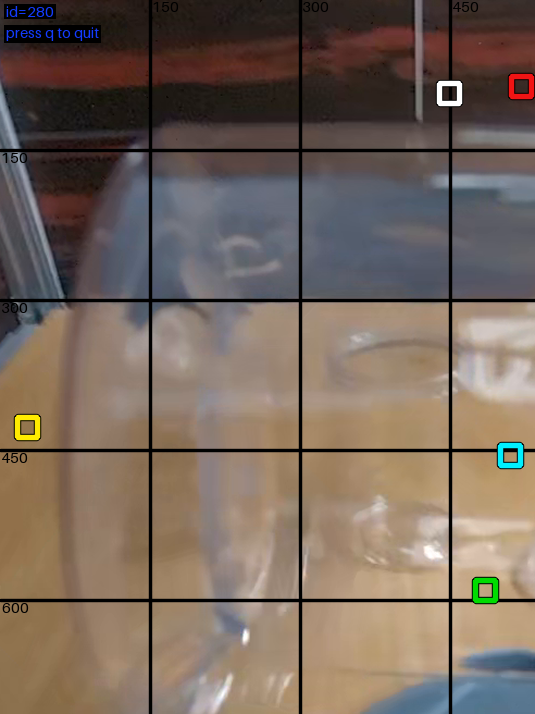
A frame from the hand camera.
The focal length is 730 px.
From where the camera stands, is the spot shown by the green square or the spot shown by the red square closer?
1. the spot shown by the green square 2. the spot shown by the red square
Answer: 1.
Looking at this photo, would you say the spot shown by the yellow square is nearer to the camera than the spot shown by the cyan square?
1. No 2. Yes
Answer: 1.
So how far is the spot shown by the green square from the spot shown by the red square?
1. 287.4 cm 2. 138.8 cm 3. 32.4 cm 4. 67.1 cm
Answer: 4.
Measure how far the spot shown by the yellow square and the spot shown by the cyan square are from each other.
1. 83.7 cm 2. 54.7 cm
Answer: 2.
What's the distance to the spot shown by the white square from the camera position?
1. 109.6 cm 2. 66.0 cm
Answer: 2.
